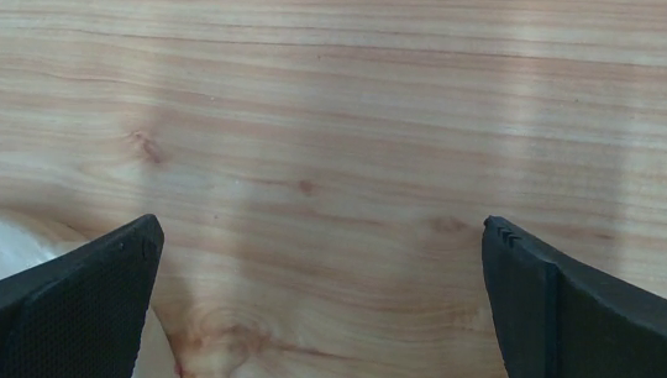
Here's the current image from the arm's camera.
Which one's nearer, the spot at (203,54) or the spot at (134,319)? the spot at (134,319)
The spot at (400,129) — depth? 161 mm
How far does the camera sit from the spot at (311,227)? 165 mm
Judging from the image, how far is the spot at (311,227) from the spot at (134,319)? 57 mm
What is the depth value of the spot at (246,258)? 168 mm
Checking: how far is the spot at (305,290) from my camera right now? 163 mm
